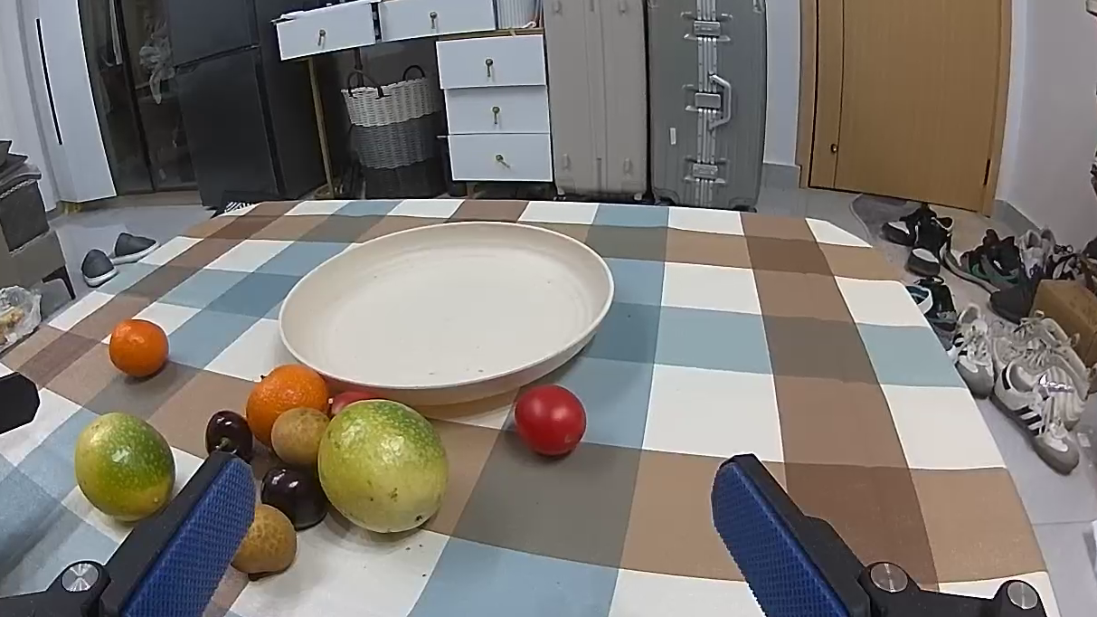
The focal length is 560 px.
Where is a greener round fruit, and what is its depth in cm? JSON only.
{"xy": [379, 457], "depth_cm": 20.4}
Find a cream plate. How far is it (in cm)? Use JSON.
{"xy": [439, 314], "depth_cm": 38.3}
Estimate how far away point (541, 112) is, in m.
1.862
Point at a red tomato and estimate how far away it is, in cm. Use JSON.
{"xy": [550, 416], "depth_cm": 25.1}
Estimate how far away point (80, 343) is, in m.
0.403
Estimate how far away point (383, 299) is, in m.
0.409
